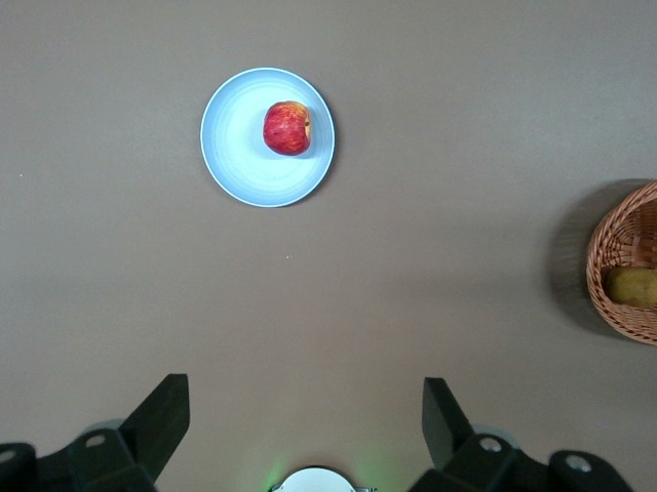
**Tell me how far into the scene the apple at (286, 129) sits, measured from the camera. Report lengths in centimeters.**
53 cm.

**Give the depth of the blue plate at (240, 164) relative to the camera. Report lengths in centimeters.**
61 cm.

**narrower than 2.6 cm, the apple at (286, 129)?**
No.

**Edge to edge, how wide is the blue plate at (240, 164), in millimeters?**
201 mm.

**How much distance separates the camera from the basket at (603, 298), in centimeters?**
56 cm.

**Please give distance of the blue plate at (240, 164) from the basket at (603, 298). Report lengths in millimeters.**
566 mm.

